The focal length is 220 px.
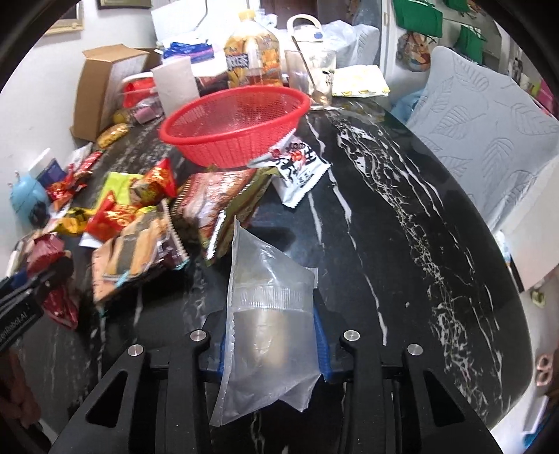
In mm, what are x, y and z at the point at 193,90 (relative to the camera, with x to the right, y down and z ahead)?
(-147, -267, 302)

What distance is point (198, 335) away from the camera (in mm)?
76

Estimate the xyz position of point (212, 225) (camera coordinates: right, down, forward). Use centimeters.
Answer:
(-3.6, -0.8, 12.2)

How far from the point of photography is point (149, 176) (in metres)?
0.19

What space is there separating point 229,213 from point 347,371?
0.348 ft

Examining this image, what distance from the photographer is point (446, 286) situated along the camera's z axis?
0.424 feet

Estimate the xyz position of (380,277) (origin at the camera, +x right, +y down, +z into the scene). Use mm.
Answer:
(77, 29, 142)

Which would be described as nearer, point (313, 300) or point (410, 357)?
point (410, 357)

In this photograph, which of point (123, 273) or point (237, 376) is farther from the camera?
point (123, 273)

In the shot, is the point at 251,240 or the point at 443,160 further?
the point at 443,160

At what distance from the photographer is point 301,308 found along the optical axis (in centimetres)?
9.7

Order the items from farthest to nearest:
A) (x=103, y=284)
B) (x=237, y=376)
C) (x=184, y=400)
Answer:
(x=103, y=284)
(x=237, y=376)
(x=184, y=400)

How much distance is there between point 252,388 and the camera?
0.07 meters

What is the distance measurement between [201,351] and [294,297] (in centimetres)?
4.9

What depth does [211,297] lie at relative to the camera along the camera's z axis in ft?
0.48

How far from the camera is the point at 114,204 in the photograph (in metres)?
0.17

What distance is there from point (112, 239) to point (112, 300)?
5.3cm

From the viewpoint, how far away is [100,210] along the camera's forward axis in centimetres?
16.2

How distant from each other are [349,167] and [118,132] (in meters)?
0.51

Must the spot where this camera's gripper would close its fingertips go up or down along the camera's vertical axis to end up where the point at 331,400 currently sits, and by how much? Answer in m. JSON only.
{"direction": "down", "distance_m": 0.060}

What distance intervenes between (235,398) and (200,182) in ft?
0.43

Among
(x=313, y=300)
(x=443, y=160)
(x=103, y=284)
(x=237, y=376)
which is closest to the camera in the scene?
(x=237, y=376)

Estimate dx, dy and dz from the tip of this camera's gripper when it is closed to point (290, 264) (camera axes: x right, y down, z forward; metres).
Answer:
(0.007, -0.023, -0.019)

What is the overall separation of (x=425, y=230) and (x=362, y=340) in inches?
5.75

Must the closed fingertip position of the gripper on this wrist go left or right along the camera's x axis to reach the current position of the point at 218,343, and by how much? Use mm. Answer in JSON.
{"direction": "left", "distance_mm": 23}

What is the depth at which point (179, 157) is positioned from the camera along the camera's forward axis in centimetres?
26.3

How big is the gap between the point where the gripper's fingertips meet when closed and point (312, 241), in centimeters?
5.8
